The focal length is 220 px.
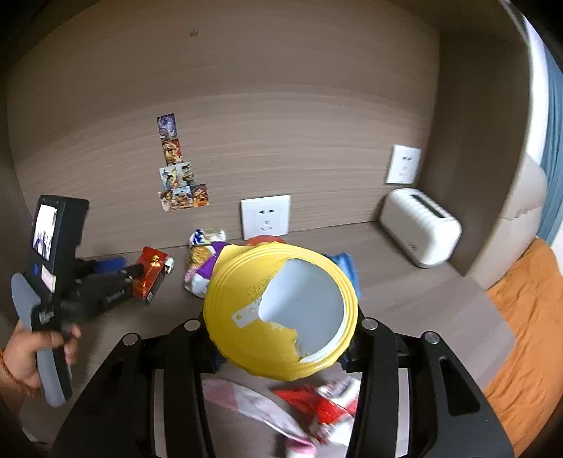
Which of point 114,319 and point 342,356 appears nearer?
point 342,356

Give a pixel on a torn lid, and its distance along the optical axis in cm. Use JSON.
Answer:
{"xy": [282, 310], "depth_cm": 7.6}

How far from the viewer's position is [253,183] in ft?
1.15

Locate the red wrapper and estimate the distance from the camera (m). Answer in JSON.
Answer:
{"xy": [153, 273], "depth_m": 0.284}

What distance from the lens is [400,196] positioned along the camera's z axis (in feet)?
1.28

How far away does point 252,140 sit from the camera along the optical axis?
12.01 inches

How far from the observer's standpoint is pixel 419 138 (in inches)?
14.28

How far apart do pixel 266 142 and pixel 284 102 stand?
0.07 meters

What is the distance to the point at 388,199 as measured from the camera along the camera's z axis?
1.370 ft

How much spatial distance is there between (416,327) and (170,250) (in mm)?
446

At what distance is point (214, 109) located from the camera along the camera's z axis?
0.863 feet

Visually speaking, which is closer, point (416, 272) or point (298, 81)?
point (298, 81)

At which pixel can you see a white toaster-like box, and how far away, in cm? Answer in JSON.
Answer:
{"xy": [421, 227], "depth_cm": 33.5}

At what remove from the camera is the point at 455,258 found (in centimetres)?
34.5

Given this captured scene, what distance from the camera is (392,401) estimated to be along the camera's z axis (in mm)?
39

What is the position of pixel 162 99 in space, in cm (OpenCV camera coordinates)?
(-16.7, -18.7, 23.0)

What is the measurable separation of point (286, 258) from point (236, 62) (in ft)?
0.95

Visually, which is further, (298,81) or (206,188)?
(206,188)

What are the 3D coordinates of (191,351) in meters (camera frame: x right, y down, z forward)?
(-0.032, 0.043, 0.064)

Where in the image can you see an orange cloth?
(524, 328)

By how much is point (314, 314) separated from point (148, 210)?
0.36m
